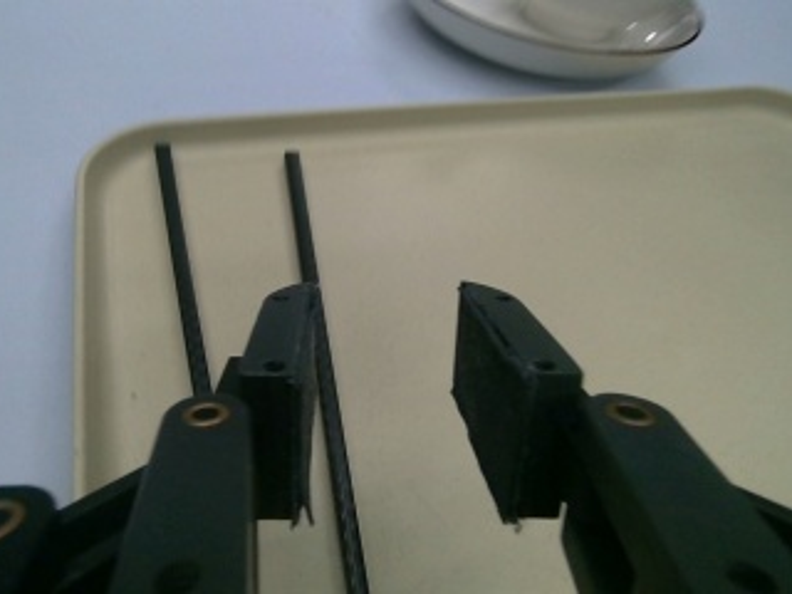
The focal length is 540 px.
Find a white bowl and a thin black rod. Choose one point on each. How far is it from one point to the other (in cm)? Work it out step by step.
White bowl: at (563, 48), depth ~ 25.9 cm
Thin black rod: at (352, 550), depth ~ 13.1 cm
Gap in the image plane ~ 21.1 cm
Depth gap = 25.9 - 13.1 = 12.8 cm
Distance = sqrt(gap in the image plane**2 + depth gap**2) = sqrt(21.1**2 + 12.8**2) = 24.7 cm
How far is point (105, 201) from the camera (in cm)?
19.5
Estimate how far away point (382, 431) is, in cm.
15.3
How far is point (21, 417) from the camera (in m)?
0.146
